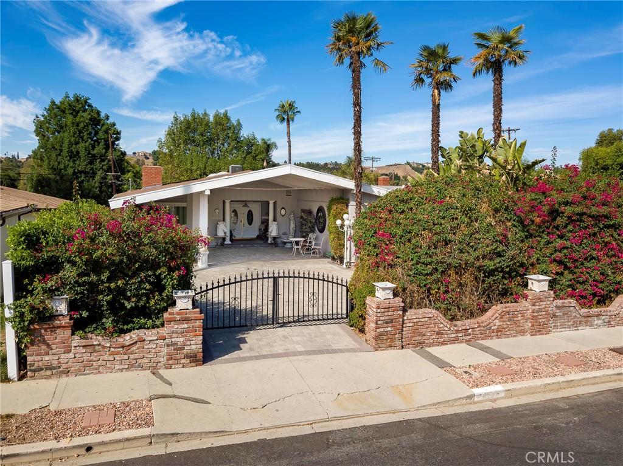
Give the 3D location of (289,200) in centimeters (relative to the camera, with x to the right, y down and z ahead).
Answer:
(-115, -167, 2344)

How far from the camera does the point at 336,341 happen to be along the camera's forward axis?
27.4 feet

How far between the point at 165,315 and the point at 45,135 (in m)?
38.1

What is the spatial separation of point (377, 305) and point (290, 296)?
444 centimetres

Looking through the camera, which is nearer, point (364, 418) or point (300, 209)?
point (364, 418)

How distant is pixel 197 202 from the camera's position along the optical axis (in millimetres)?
18172

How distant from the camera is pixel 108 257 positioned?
6.75 metres

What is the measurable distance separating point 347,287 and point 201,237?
3191 mm

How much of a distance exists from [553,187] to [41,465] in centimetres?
1041

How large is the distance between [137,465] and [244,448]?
1.10 metres

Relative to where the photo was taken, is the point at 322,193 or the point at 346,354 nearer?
the point at 346,354

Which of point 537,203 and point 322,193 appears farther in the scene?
point 322,193

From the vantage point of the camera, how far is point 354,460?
4.76 meters

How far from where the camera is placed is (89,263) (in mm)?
6734

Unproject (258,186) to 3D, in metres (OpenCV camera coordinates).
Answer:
(-2.55, -2.27, 21.91)

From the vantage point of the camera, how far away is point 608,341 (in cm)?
881

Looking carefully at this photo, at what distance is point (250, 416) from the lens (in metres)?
5.61

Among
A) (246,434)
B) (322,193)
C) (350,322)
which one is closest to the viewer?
(246,434)

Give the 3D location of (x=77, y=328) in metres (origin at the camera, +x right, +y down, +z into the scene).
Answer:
(-3.55, 1.46, 6.85)

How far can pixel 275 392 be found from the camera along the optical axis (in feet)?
20.5

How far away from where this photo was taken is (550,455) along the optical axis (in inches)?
192

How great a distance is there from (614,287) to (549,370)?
427 centimetres

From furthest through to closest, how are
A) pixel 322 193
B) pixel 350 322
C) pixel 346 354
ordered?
1. pixel 322 193
2. pixel 350 322
3. pixel 346 354
